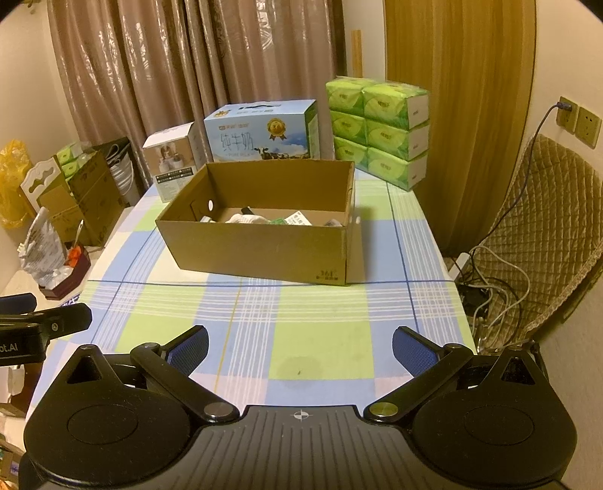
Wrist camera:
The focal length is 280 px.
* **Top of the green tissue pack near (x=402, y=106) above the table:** 0.258 meters
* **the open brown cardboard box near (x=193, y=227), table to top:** 0.127 meters
